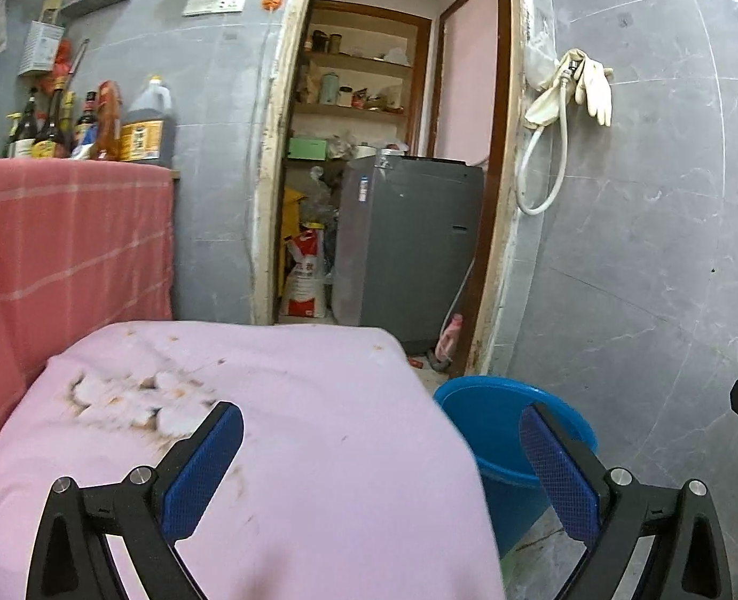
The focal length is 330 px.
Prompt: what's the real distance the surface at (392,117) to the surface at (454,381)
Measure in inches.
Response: The 3D distance between the surface at (392,117) and the surface at (454,381) comes to 77.4 in.

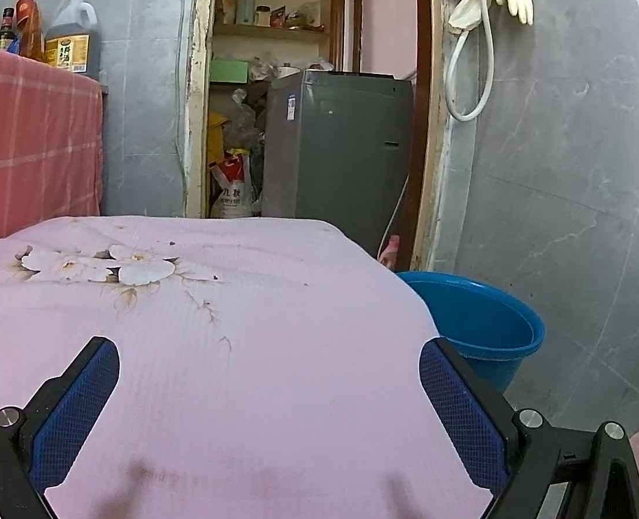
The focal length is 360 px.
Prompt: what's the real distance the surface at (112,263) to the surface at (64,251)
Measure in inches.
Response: The 3D distance between the surface at (112,263) and the surface at (64,251) comes to 2.8 in.

